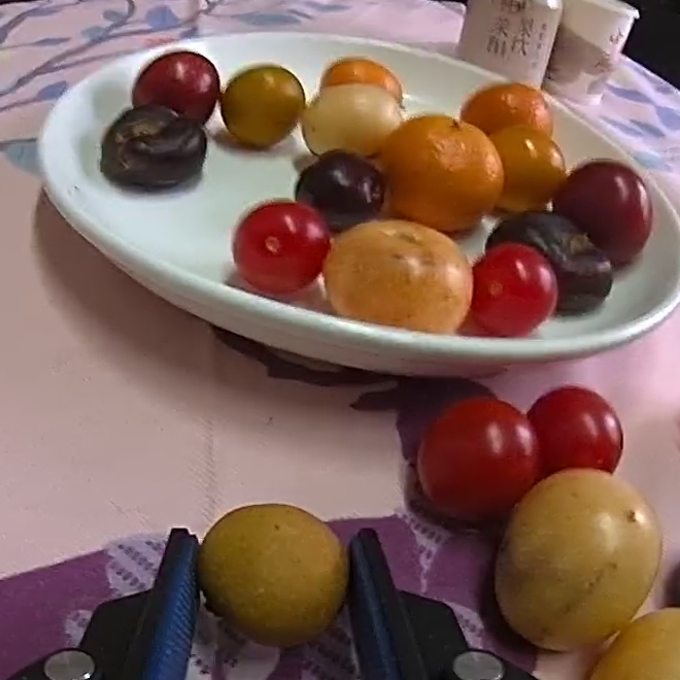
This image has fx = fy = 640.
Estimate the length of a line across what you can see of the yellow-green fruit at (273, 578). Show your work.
True span ≈ 2.7 cm
Opposite edges: (273, 504), (273, 647)
Apparent span = 647 − 504 = 143 px
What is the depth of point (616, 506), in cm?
11.9
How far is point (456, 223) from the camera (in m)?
0.217
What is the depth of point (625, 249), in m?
0.209
